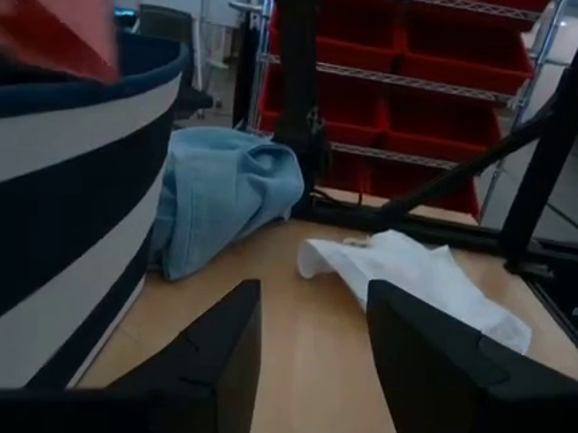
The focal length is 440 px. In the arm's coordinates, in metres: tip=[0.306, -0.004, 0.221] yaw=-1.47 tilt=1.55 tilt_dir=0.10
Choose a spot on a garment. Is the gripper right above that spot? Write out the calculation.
Garment: at (231, 185)
Going straight down, the gripper lands: below the picture
Gap right in the picture: about -0.051 m
Gap up in the picture: about 0.407 m
Picture right, in the arm's axes = (cos(yaw), sin(yaw)) = (cos(-1.47), sin(-1.47)) = (0.101, -0.995)
Picture up, in the arm's axes = (-sin(yaw), cos(yaw)) = (0.995, 0.101)
Move = gap right * picture right + gap up * picture up = -0.051 * (0.101, -0.995) + 0.407 * (0.995, 0.101) = (0.400, 0.092) m
Target = tip + move = (0.306, -0.004) + (0.400, 0.092) = (0.706, 0.088) m
Length of the move = sqrt(0.400^2 + 0.092^2) = 0.410 m
Lined up (within 0.02 m)? 0.410 >= 0.02, so no
